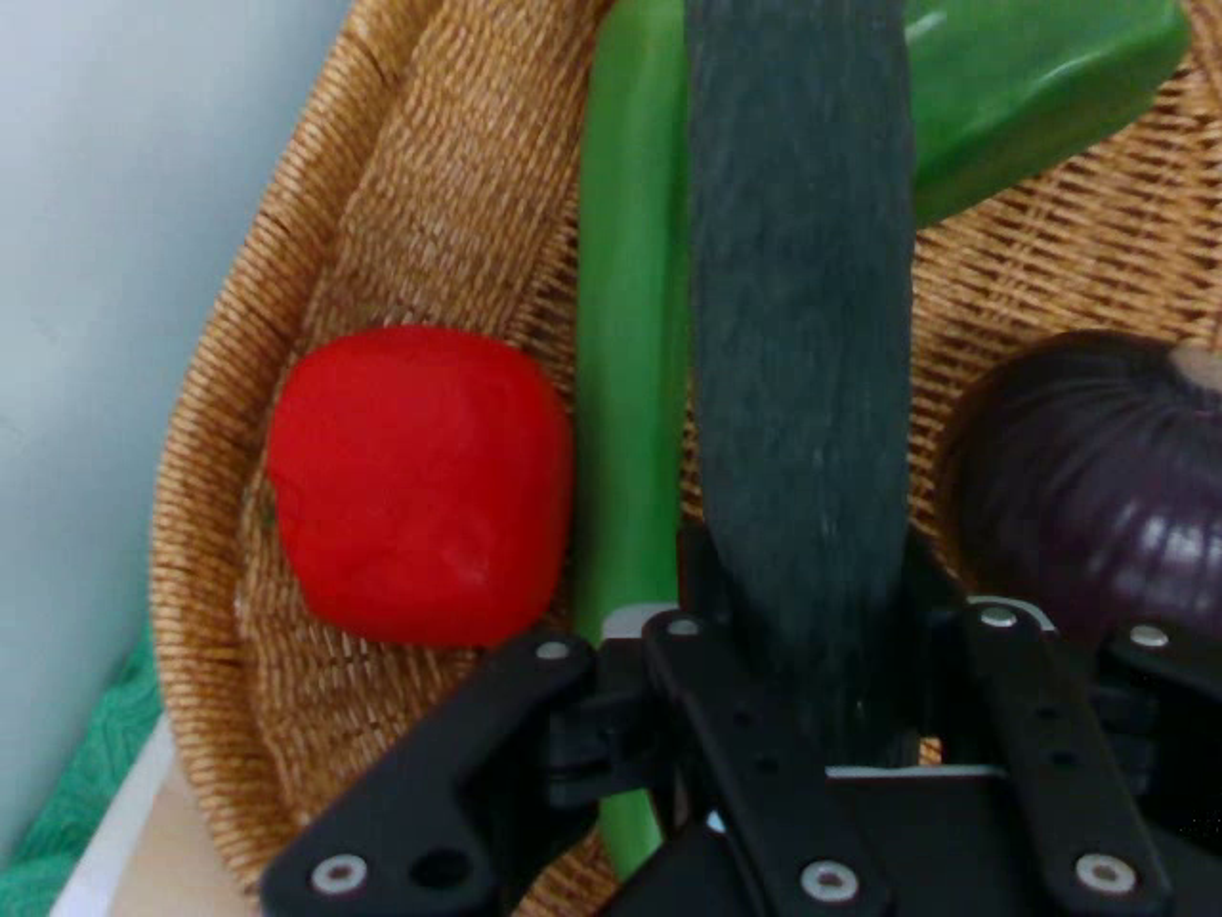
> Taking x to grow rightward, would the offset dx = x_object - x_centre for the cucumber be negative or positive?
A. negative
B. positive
B
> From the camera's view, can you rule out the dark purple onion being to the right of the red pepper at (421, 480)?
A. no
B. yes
A
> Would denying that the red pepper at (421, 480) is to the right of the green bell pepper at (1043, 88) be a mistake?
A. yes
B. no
B
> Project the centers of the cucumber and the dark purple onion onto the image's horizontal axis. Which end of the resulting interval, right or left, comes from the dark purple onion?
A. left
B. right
B
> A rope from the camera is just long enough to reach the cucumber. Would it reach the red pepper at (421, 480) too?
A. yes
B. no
B
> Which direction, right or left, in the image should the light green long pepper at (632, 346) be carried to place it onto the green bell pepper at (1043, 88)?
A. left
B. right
B
